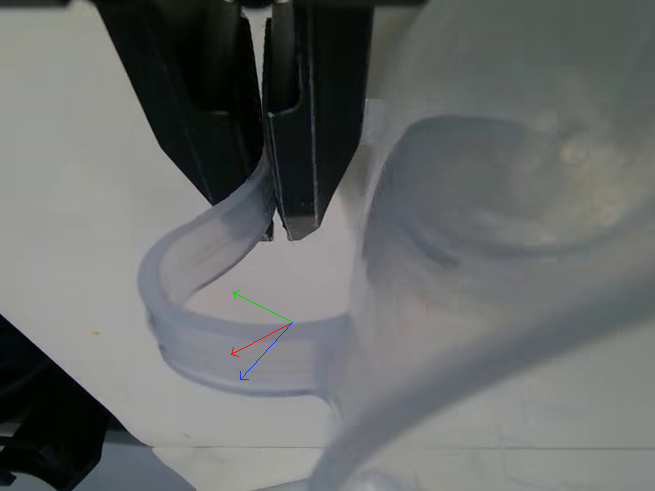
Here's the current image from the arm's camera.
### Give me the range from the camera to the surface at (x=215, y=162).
2.6 inches

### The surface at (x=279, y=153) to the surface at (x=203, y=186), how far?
0.7 inches

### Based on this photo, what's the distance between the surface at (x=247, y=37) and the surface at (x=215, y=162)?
0.9 inches

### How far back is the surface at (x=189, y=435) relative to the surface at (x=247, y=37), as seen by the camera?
9.7 inches

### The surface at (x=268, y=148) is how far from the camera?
2.6 inches

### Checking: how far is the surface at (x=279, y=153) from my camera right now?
2.6 inches

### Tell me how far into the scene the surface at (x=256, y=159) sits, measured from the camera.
2.7 inches

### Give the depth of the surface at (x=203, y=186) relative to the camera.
2.8 inches

